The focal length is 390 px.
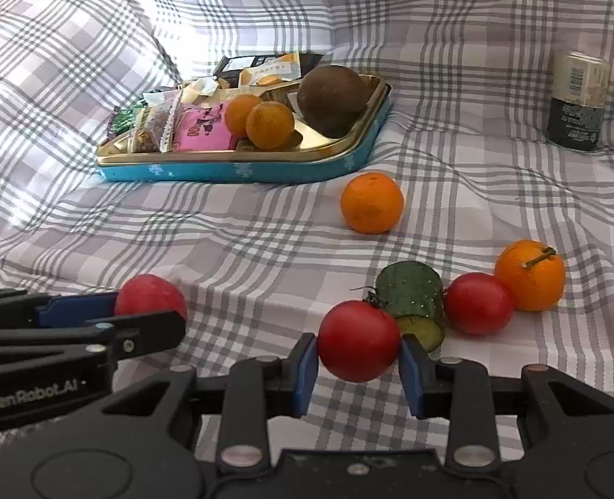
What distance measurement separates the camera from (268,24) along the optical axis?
0.435 meters

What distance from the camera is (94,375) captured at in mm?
115

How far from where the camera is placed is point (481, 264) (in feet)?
0.726

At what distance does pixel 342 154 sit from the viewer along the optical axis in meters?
0.298

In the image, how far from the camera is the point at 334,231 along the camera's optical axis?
0.886 ft

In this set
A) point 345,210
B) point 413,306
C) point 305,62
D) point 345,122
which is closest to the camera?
point 413,306

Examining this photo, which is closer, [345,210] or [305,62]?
[345,210]

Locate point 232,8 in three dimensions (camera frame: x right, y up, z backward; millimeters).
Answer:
(-100, 289, -413)

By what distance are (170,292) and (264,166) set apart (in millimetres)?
147

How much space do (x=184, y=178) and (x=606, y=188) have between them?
0.364m

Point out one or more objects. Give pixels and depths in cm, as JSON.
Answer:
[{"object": "small jar", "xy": [577, 97], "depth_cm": 28.1}, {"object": "red tomato", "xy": [357, 340], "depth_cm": 13.2}, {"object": "lone orange", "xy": [371, 202], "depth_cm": 24.7}]

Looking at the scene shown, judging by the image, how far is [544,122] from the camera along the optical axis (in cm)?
34.5

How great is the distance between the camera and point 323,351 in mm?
137

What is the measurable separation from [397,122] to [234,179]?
0.166 metres

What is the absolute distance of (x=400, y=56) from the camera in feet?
1.326

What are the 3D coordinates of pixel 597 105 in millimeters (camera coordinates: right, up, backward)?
(262, 136, -275)

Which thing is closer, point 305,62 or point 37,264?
point 37,264

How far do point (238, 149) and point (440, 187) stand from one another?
0.548ft
